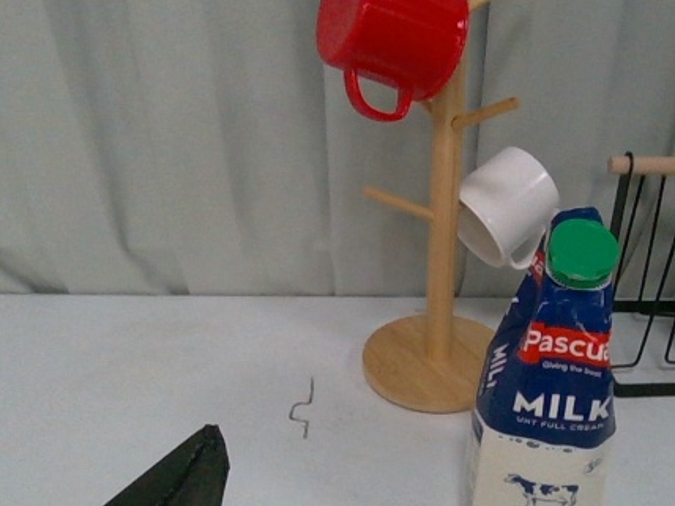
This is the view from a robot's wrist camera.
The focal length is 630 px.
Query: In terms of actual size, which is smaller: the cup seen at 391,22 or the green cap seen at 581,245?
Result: the green cap
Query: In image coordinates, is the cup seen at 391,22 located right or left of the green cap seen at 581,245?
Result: left
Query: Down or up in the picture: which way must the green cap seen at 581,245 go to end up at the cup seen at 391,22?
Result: up
